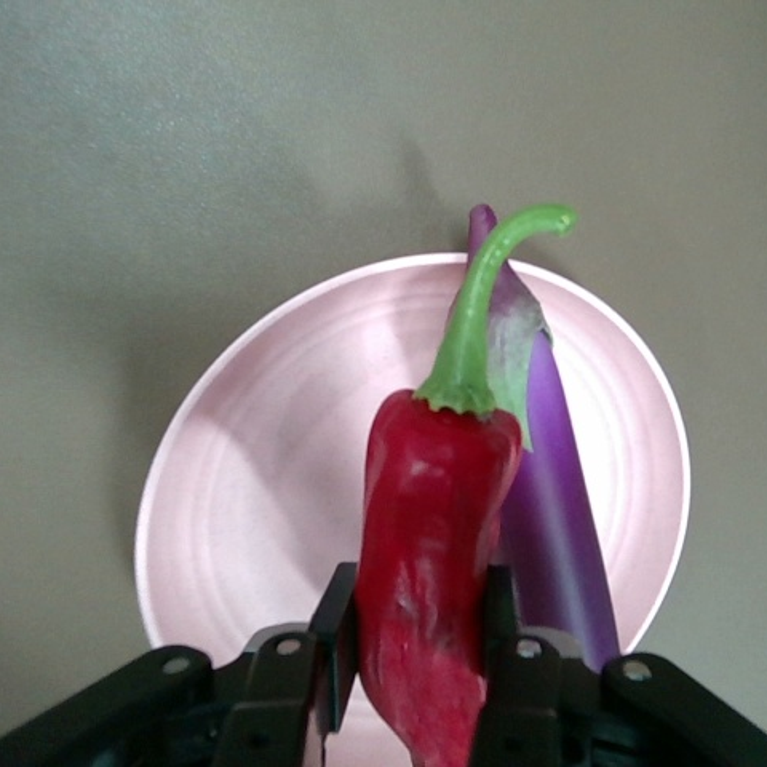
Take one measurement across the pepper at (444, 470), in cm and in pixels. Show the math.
Actual size ≈ 12.1 cm
Opposite edges: (395, 731), (489, 235)
Size in the image = √((489 − 395)² + (731 − 235)²) = 505 px
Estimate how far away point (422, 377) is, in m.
0.223
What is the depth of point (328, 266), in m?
0.209
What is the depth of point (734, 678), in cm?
32.1
